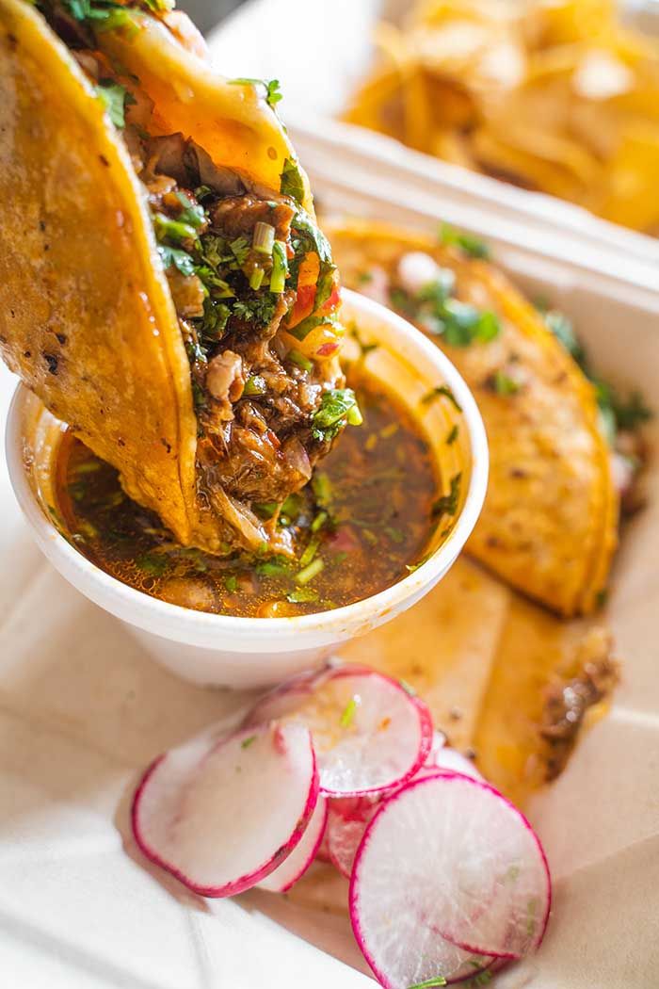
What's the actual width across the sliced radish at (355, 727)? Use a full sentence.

To grasp the sliced radish at (355, 727), the gripper must open about 3.1 cm.

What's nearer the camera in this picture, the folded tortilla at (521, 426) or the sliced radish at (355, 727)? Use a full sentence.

Measured from the camera, the closer of the folded tortilla at (521, 426) and the sliced radish at (355, 727) is the sliced radish.

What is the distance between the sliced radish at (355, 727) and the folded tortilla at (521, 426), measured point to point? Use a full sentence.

distance from the sliced radish at (355, 727) to the folded tortilla at (521, 426) is roughly 8.8 cm

